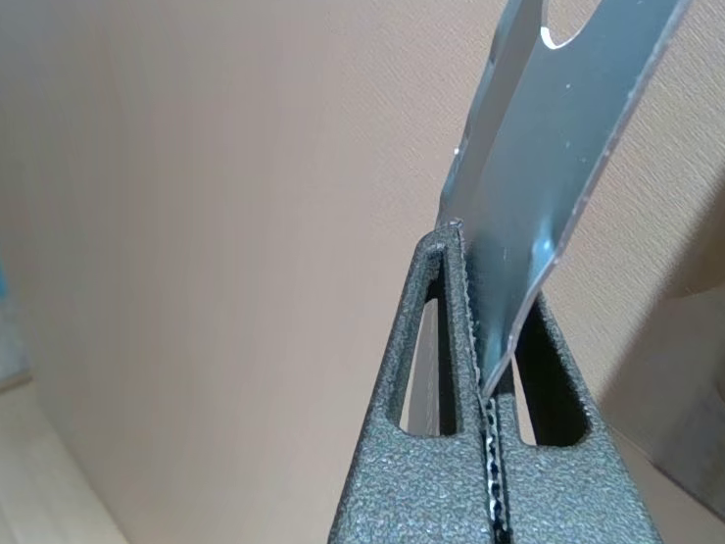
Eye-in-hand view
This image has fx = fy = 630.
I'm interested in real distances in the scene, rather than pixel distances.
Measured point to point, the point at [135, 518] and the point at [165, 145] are 65.5 cm apart.
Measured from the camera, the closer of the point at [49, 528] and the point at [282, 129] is the point at [282, 129].
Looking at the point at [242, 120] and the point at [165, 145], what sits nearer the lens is the point at [242, 120].
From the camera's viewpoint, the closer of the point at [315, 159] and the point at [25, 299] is the point at [315, 159].
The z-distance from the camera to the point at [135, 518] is 87.4 cm.
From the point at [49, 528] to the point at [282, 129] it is 94.8 cm.
